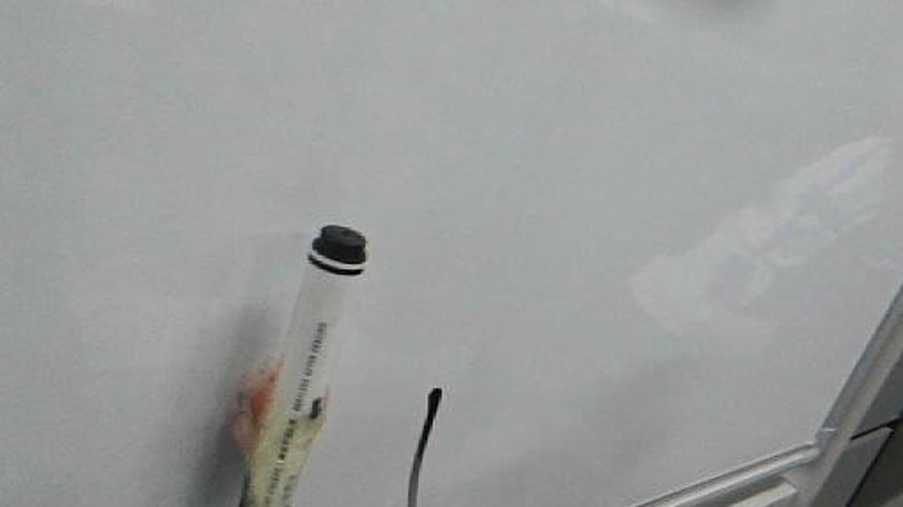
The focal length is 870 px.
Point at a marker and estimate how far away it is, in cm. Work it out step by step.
Location: (291, 422)
Edge pixels: (265, 413), (318, 428)
Span in the image = sqrt((318 - 265)**2 + (428 - 413)**2) = 55 px
Actual span ~ 1.6 cm
Depth = focal length * actual span / span in the image = 870 * 1.6 / 55 = 25.3 cm
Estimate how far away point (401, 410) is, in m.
0.321
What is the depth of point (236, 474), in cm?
28.2
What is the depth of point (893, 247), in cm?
57.3
